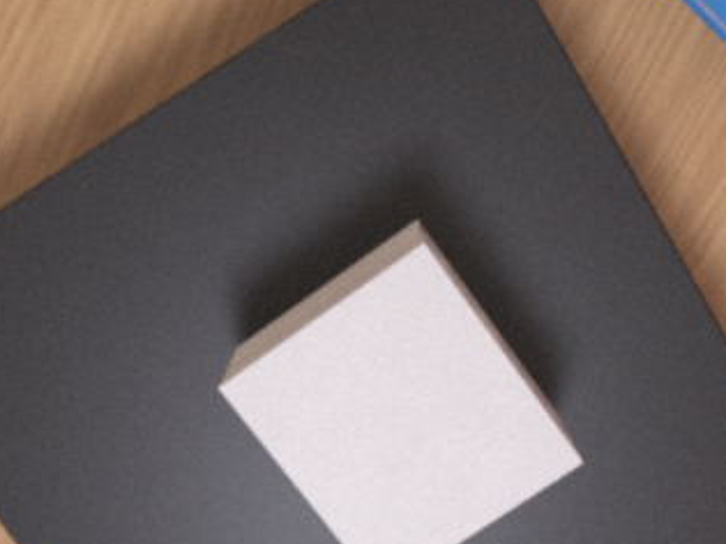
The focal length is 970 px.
Q: At what distance from the camera does the box at 252,222 appear? Tell me briefly.
A: The estimated depth of the box at 252,222 from the camera is 19.3cm.
Q: At what distance from the camera does the block at 397,409 appear? Tell me briefly.
A: The estimated depth of the block at 397,409 from the camera is 17.5cm.
Q: At what distance from the camera does pixel 395,397 appear? Tell me briefly.
A: The estimated depth of pixel 395,397 from the camera is 17.4cm.
Q: At what distance from the camera does pixel 280,51 appear? Tell me briefly.
A: The estimated depth of pixel 280,51 from the camera is 18.6cm.
Q: At what distance from the camera does pixel 305,21 appear? Tell me briefly.
A: The estimated depth of pixel 305,21 from the camera is 18.4cm.
Q: At what distance from the camera does pixel 593,130 appear? Tell me briefly.
A: The estimated depth of pixel 593,130 from the camera is 18.9cm.
Q: What's the 3D distance the block at 397,409 to the box at 252,222? Tell me briefly.
A: The Euclidean distance from the block at 397,409 to the box at 252,222 measures 4.8cm.
Q: Find the distance between pixel 148,406 and the camera. Tell me briefly.
A: Pixel 148,406 sits 20.1cm from the camera.
